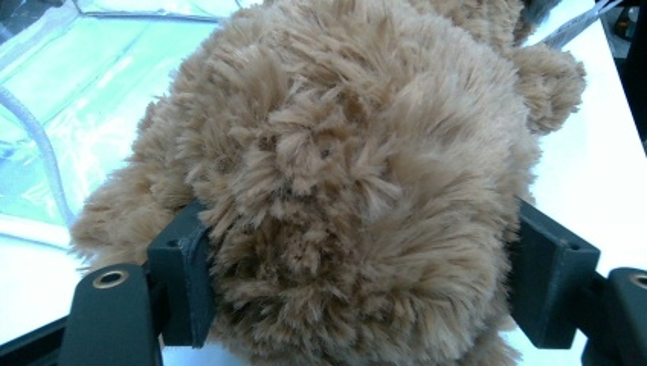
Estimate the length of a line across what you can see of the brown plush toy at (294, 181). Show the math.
True size ≈ 12.0 cm
Opposite edges: (109, 180), (529, 183)
Apparent size = √((529 − 109)² + (183 − 180)²) = 420 px
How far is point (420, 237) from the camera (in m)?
0.070
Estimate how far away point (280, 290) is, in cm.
7.0
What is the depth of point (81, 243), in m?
0.096
